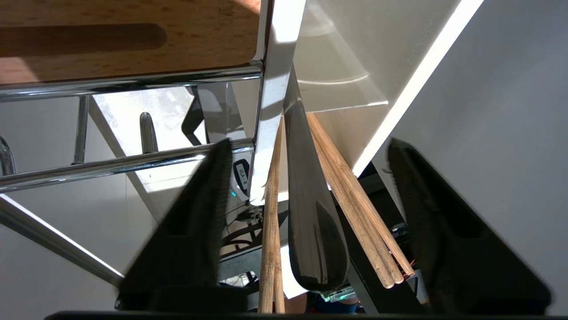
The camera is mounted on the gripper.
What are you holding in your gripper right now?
Nothing, the gripper is open

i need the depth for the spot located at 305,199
3.8 inches

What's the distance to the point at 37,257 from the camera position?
15.8 inches

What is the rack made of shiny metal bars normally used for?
It is normally used to hold items such as washed dishes and kitchenware while they dry.

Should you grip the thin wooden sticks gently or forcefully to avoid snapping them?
Gently

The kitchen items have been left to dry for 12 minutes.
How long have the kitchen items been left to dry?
They have been left to dry for 12 minutes.

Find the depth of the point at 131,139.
36.8 inches

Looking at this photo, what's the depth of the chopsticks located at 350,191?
7.3 inches

